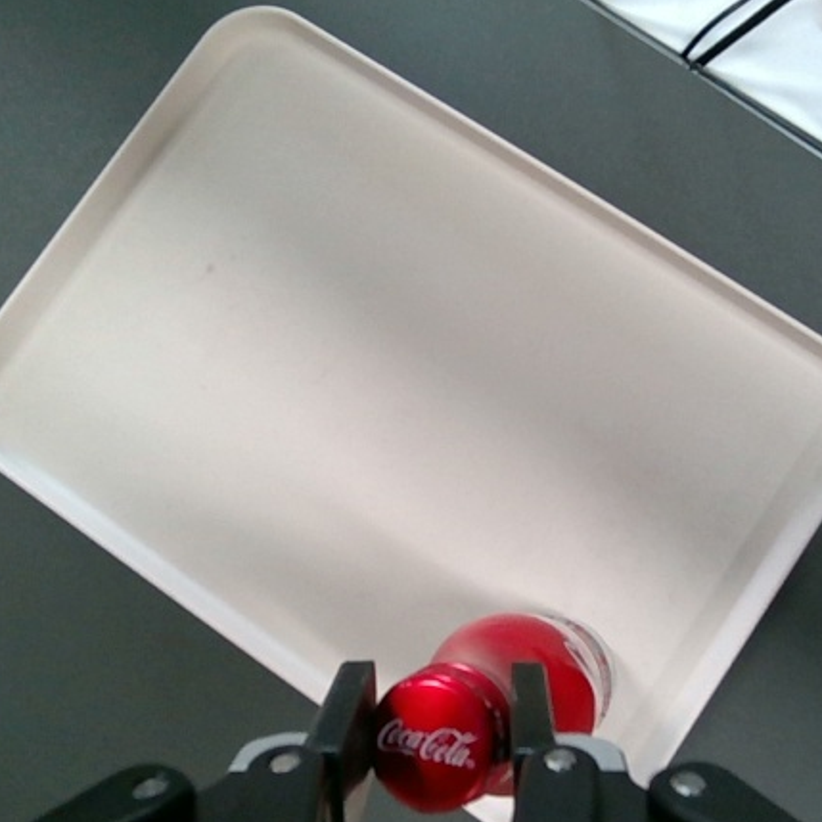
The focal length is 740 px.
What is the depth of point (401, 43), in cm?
37.5
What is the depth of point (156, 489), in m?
0.352
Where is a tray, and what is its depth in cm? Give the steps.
Position in the image: (393, 353)
Endpoints: (75, 211), (749, 632)
Span in the image = √((749 - 75)² + (632 - 211)²) = 795 px
Physical span ≈ 38.2 cm
Distance = focal length · physical span / span in the image = 740 · 38.2 / 795 = 35.6 cm
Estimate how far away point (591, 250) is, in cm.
36.0
